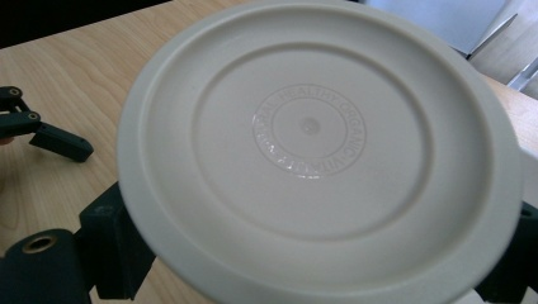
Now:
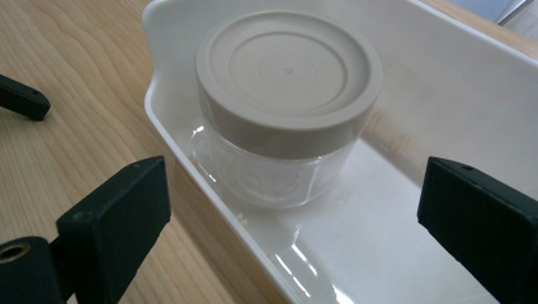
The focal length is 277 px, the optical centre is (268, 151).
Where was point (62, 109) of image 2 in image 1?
[100, 151]
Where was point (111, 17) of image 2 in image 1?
[133, 67]
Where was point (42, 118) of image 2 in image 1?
[84, 160]
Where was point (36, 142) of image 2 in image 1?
[80, 181]
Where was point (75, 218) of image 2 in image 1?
on the gripper
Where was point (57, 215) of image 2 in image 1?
hidden
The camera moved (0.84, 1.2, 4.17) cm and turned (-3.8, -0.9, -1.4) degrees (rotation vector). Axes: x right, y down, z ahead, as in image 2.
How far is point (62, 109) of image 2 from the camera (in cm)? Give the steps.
Same point in image 1: (100, 151)
Lens distortion: small
Without the rotation = (100, 151) rotated by (3.8, 0.9, 1.4) degrees = (106, 129)
Disparity in x = 106 - 62 = 44 px
Pixels from centre = 106 - 268 = -162 px
Depth = (focal length * move right - pixels from centre * move ahead) / disparity = (277 * 0.84 - (-162) * 4.17) / 44 = (232.68 - (-675.54)) / 44 = 908.22 / 44 = 20.6 cm
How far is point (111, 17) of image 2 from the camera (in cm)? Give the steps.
Same point in image 1: (133, 67)
Lens distortion: small
Without the rotation = (133, 67) rotated by (3.8, 0.9, 1.4) degrees = (138, 44)
Disparity in x = 138 - 111 = 27 px
Pixels from centre = 138 - 268 = -130 px
Depth = (focal length * move right - pixels from centre * move ahead) / disparity = (277 * 0.84 - (-130) * 4.17) / 27 = (232.68 - (-542.1)) / 27 = 774.78 / 27 = 28.7 cm
